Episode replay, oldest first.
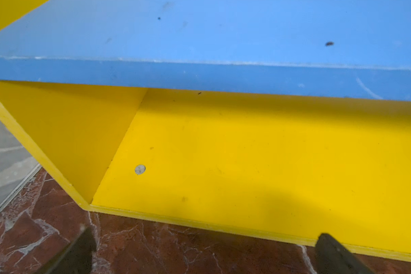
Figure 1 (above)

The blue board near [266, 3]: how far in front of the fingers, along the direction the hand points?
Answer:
63 mm
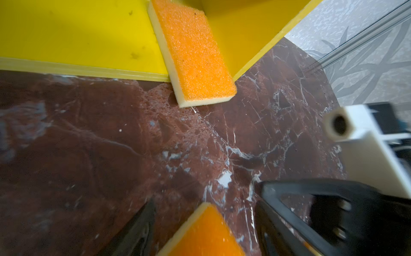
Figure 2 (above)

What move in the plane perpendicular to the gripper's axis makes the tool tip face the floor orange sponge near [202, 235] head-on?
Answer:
left: 1 mm, down: 31 mm
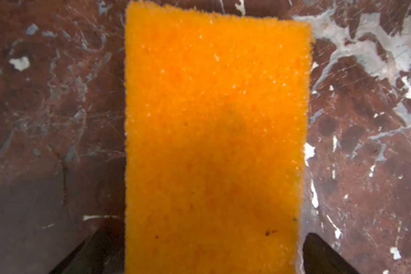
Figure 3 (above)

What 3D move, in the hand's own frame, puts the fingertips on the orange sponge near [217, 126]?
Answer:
right: 6 mm, up: 48 mm, forward: 10 mm
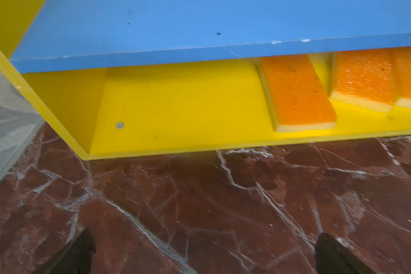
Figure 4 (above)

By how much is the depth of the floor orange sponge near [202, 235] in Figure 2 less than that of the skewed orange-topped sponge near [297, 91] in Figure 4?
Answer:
175 mm
